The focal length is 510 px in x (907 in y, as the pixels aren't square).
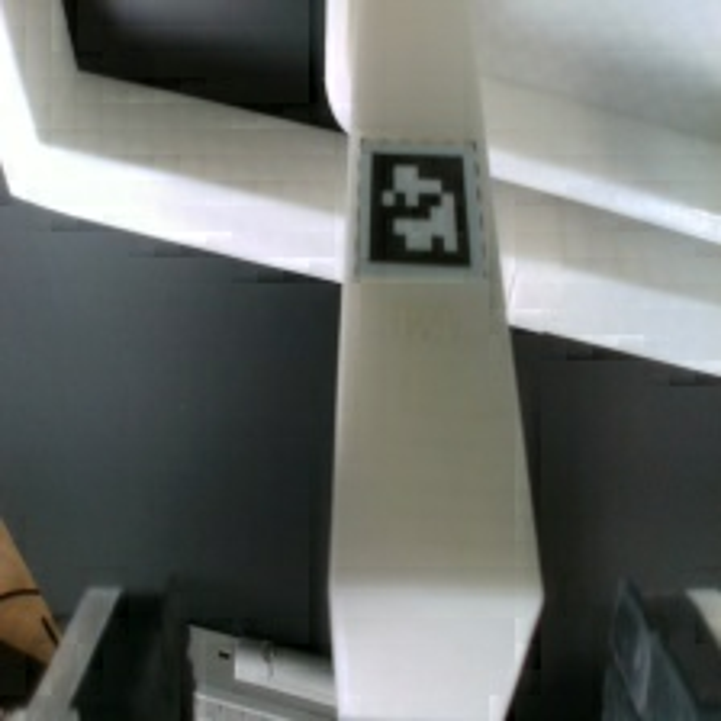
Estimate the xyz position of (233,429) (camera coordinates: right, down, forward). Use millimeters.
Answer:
(-82, 26, 316)

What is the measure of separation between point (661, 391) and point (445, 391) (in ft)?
0.71

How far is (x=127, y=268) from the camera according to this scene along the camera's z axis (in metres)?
0.27

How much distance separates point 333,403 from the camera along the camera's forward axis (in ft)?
0.96

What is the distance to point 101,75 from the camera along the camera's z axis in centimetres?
21.8

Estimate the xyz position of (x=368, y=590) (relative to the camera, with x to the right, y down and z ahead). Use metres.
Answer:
(0.000, 0.019, 0.072)

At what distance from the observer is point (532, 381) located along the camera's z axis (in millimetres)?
263

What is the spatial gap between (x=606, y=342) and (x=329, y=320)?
0.426ft

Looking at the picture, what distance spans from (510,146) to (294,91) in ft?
0.29

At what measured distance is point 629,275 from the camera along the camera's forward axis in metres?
0.20

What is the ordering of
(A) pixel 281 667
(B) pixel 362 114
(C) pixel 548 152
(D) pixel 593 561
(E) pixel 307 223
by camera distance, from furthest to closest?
1. (A) pixel 281 667
2. (D) pixel 593 561
3. (E) pixel 307 223
4. (C) pixel 548 152
5. (B) pixel 362 114

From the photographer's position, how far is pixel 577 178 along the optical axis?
17.9 cm

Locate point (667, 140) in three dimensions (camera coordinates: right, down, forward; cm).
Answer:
(11.6, -4.6, 19.6)

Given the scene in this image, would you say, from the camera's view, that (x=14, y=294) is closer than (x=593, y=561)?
Yes

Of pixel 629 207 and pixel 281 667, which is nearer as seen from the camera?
pixel 629 207

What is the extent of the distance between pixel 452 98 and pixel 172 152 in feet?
0.43

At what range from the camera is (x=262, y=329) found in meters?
0.28

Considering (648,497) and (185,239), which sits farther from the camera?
(648,497)

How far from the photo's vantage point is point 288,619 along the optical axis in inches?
16.46

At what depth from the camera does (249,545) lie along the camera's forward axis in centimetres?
37.5

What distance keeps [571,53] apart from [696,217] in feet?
0.18

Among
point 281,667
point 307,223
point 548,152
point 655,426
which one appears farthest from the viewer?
point 281,667

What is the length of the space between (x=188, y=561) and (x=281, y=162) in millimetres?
256
